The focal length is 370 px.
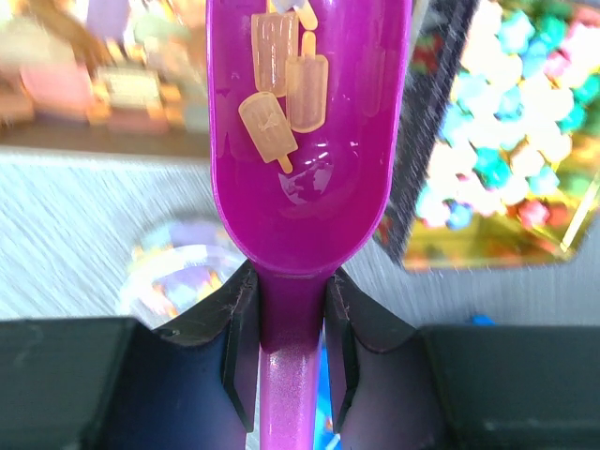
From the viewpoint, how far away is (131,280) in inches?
9.64

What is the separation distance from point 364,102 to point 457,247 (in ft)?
0.705

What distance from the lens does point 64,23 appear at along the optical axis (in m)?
0.173

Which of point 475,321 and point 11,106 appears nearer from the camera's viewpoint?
point 11,106

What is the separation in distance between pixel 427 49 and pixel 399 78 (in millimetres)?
126

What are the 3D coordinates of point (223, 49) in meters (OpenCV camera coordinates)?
(-0.022, -0.050, 0.105)

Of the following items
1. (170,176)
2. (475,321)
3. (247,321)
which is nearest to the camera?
(247,321)

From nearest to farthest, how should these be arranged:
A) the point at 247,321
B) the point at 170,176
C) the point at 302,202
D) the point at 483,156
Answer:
the point at 247,321
the point at 302,202
the point at 170,176
the point at 483,156

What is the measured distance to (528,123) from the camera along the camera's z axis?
266 millimetres

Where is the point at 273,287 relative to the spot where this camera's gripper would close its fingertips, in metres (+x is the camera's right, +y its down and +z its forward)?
(-0.006, 0.002, -0.032)

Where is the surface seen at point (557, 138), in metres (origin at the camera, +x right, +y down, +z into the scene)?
(0.197, -0.067, 0.279)

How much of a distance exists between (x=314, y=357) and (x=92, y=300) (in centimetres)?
18.3

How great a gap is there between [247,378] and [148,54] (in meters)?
0.172

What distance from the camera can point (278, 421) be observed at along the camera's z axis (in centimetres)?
13.5

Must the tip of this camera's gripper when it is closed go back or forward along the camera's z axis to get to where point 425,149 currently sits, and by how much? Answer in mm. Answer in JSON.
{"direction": "forward", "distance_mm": 59}

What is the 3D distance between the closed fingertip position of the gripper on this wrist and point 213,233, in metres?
0.114

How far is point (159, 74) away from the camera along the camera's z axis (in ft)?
0.642

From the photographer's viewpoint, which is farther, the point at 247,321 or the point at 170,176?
the point at 170,176

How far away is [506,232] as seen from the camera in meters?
0.322

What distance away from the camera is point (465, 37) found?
18.4cm

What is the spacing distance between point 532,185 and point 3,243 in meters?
0.372

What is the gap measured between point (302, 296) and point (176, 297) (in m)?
0.170

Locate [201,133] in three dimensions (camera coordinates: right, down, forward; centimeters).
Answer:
(-5.7, -5.2, 20.9)

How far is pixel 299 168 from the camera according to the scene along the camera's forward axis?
0.125 meters

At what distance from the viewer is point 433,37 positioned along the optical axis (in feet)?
0.665

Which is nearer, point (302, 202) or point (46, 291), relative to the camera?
point (302, 202)

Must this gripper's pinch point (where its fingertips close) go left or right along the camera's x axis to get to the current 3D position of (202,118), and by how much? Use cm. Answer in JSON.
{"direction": "left", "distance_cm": 5.4}
